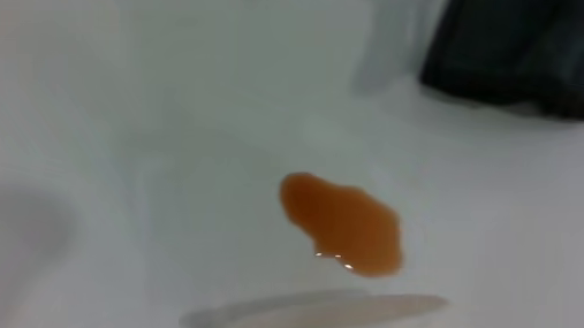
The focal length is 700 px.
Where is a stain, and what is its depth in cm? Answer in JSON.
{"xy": [342, 223], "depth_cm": 28.1}
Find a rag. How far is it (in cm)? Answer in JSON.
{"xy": [521, 24], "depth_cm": 30.1}
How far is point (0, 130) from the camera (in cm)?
26.2
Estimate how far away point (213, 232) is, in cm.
26.8
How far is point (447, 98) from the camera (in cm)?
30.8
